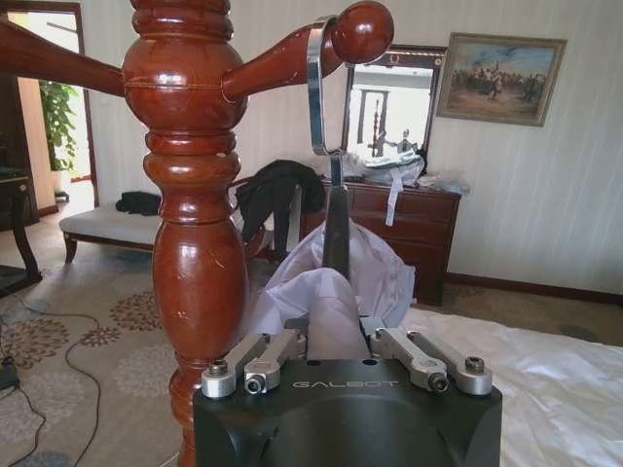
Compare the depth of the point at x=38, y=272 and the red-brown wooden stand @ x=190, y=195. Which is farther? the point at x=38, y=272
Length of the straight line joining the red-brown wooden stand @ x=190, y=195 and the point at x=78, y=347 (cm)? approx. 232.8 centimeters
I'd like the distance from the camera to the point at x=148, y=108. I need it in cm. approx. 26.0 centimeters
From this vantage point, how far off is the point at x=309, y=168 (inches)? approx. 112.2 inches
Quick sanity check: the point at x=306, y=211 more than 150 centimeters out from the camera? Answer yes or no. yes
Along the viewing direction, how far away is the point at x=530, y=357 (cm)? approx. 128.8 centimeters
